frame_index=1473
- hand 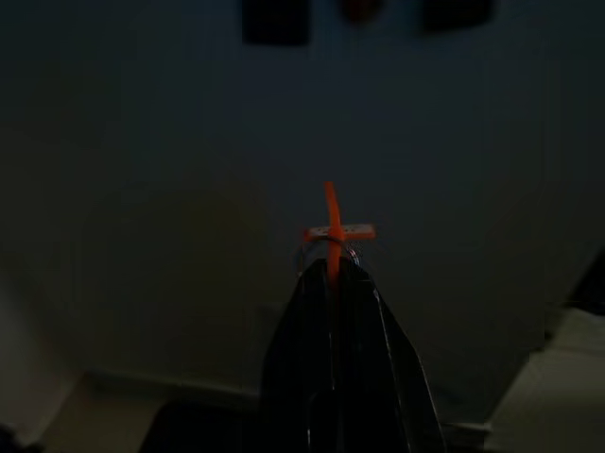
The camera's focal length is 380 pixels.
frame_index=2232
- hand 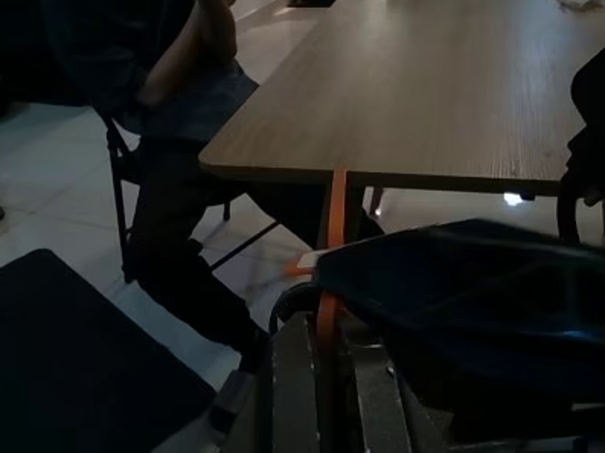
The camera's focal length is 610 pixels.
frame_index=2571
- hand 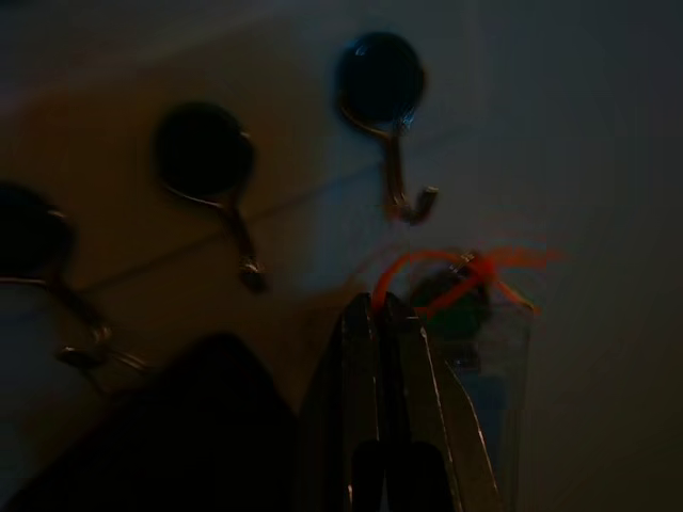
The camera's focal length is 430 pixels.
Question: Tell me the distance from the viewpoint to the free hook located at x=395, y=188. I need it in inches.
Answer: about 4.7 inches

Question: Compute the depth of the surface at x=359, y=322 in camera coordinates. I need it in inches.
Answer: about 3.5 inches

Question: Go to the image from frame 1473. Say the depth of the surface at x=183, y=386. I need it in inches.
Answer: about 34.8 inches

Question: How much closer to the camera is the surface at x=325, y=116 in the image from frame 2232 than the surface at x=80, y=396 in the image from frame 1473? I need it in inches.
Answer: 5.2 inches

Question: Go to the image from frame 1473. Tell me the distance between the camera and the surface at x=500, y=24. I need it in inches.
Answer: about 13.9 inches

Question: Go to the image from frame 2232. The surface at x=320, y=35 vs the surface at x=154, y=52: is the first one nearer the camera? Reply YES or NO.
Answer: YES

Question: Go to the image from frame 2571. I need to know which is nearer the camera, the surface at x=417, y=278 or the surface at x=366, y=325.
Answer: the surface at x=366, y=325

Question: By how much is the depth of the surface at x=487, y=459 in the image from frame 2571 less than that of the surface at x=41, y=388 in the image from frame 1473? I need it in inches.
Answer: 29.2 inches

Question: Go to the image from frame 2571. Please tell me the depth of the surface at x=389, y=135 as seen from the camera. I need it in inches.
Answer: about 4.4 inches

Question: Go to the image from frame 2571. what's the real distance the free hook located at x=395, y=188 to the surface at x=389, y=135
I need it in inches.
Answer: about 0.6 inches

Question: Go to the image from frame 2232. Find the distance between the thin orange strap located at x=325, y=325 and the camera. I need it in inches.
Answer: about 3.6 inches

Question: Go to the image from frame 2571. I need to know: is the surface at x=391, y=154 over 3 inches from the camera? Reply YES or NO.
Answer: YES

